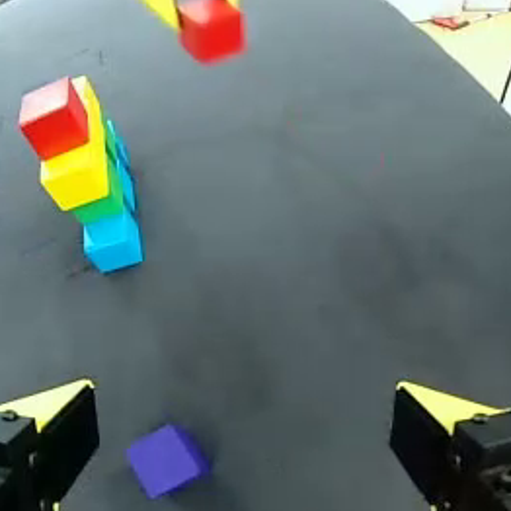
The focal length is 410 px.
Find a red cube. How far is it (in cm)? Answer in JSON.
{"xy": [53, 112], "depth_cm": 18.8}
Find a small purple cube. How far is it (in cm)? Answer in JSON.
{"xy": [166, 459], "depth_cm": 18.1}
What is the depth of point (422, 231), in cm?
26.0
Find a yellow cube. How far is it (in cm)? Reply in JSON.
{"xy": [75, 176], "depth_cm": 20.9}
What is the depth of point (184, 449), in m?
0.18
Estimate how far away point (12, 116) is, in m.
0.39
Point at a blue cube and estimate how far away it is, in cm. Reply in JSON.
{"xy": [114, 240], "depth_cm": 25.1}
